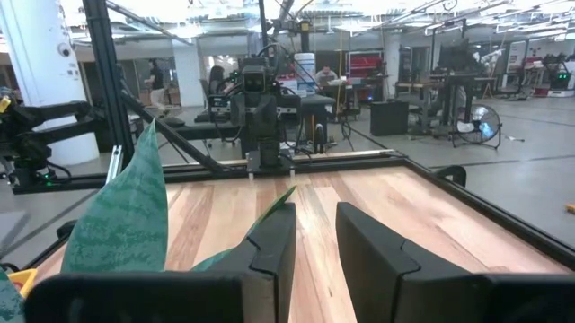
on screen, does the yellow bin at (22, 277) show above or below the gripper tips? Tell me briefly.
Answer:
The yellow bin at (22, 277) appears below the gripper tips in the image.
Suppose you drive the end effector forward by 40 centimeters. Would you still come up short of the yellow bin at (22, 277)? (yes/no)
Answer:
no
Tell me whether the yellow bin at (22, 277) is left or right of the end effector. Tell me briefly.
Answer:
To line up with the yellow bin at (22, 277), the gripper must shift left.
